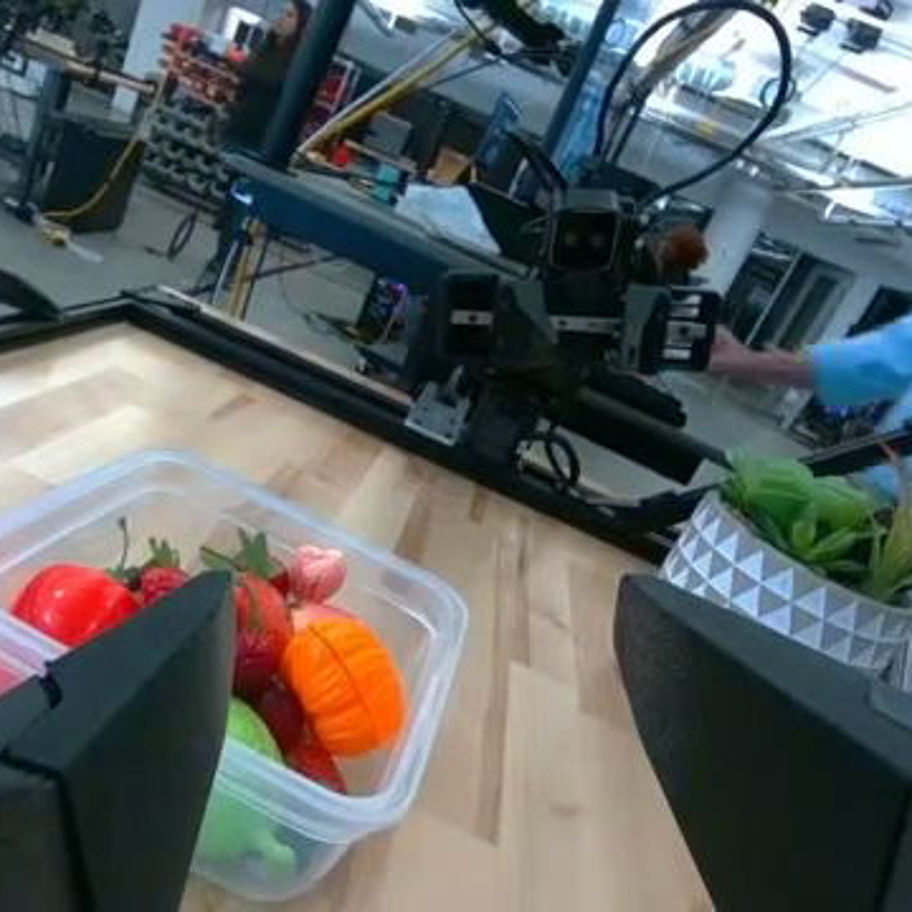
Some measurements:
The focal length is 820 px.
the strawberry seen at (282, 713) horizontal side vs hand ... left
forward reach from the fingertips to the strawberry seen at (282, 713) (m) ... 0.150
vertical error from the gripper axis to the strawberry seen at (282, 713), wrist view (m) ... down: 0.129
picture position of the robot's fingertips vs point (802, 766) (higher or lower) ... higher
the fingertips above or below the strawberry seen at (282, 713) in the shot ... above
